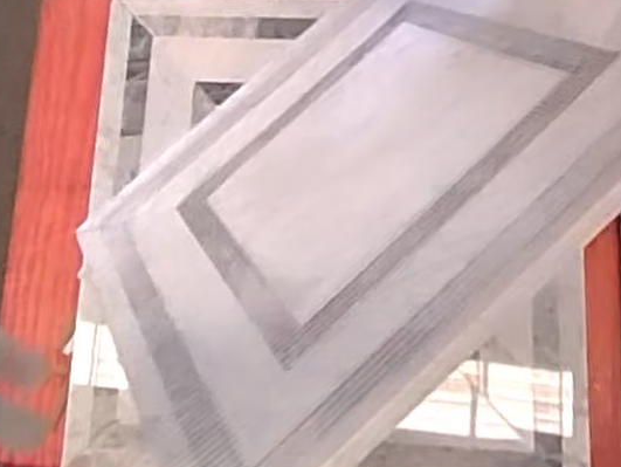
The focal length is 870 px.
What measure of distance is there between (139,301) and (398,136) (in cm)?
20.1

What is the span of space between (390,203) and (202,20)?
1.070 feet

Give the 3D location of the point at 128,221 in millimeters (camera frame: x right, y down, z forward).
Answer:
(-143, -10, 680)

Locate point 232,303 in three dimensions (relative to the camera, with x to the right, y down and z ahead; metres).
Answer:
(-0.047, 0.041, 0.524)

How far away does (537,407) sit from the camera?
691mm

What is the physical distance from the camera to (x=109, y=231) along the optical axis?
0.679m

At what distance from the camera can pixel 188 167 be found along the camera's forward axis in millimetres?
692

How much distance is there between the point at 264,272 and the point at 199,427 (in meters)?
0.105

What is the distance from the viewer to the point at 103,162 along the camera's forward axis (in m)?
0.725

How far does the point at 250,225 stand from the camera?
0.580 m

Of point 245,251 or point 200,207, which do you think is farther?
point 200,207

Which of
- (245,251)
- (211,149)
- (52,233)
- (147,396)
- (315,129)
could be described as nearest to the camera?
(147,396)

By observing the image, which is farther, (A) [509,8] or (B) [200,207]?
(B) [200,207]

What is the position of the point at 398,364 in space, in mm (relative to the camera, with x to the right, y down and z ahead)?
(38, 57, 400)

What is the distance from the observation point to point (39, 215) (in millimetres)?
847

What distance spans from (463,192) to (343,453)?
15.4cm

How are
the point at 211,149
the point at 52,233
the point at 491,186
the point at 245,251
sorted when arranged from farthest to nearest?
the point at 52,233 > the point at 211,149 > the point at 245,251 > the point at 491,186

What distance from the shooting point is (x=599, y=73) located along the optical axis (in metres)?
0.454

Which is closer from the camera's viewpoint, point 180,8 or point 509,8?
point 509,8

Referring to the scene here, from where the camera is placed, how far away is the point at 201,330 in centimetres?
52.6

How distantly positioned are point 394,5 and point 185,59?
0.186 m

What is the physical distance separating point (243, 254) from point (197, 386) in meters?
0.100

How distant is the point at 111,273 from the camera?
628mm
